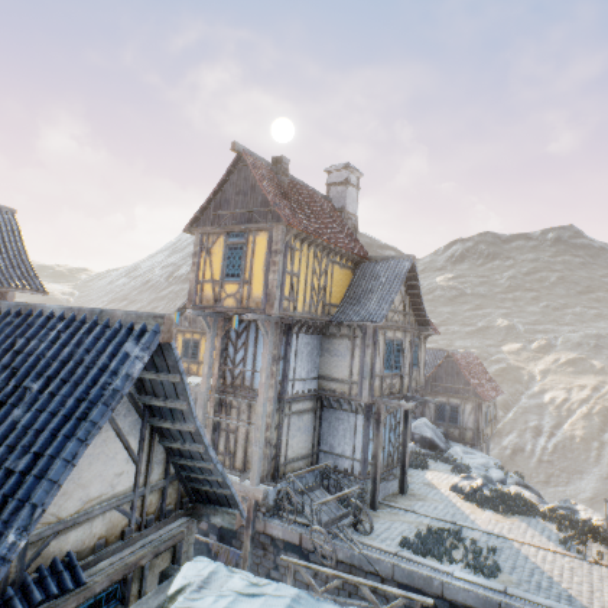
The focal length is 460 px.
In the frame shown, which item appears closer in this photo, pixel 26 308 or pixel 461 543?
pixel 26 308

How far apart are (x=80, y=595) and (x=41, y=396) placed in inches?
87.4

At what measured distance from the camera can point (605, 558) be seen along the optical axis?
15.4 metres

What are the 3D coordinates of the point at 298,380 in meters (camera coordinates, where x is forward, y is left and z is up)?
(17.90, 0.21, -2.87)

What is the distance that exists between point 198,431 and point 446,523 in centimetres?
1420

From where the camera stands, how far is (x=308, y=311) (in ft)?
56.6

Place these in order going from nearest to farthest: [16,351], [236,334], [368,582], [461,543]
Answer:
1. [16,351]
2. [368,582]
3. [461,543]
4. [236,334]

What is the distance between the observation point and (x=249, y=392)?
1794cm

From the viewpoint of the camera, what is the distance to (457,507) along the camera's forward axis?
1901 cm

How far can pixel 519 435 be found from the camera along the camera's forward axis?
2149 inches

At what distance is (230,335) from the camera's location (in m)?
18.8

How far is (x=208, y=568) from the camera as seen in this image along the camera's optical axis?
6521 millimetres

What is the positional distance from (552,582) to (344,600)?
6.00m

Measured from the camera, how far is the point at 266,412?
16607 millimetres

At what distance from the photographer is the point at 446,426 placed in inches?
1258

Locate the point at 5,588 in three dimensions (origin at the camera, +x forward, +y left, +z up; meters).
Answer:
(4.72, 2.90, -2.75)

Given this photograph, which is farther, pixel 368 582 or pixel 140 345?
pixel 368 582

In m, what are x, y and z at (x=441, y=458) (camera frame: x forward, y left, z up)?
(26.24, -7.66, -8.52)

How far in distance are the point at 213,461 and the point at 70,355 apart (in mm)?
2555

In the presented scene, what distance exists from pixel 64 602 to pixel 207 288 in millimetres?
12659

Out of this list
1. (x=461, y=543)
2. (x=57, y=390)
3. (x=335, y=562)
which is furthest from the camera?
(x=461, y=543)

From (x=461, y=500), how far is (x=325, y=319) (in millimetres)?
9713

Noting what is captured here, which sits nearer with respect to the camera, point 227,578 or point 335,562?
point 227,578
